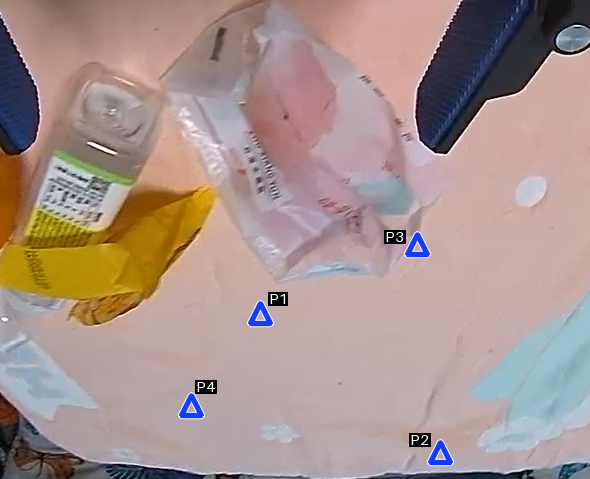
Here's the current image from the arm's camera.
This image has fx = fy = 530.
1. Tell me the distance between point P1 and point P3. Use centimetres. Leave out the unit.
11.9
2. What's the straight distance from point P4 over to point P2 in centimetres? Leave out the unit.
26.8
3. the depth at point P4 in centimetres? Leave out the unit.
46.9
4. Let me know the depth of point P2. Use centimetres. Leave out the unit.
51.9
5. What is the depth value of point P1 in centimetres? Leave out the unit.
35.9
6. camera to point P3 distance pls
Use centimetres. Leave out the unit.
30.3
